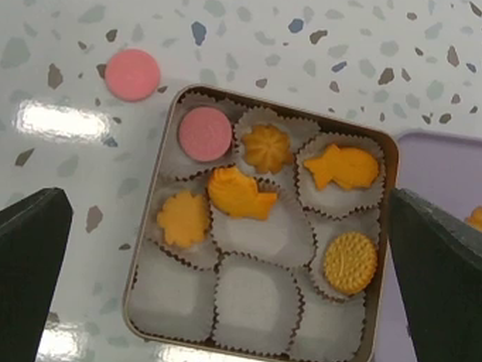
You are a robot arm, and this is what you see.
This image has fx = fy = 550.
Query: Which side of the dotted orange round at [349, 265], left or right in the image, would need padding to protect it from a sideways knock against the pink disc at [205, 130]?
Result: Left.
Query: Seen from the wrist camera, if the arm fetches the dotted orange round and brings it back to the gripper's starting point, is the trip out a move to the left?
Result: No.
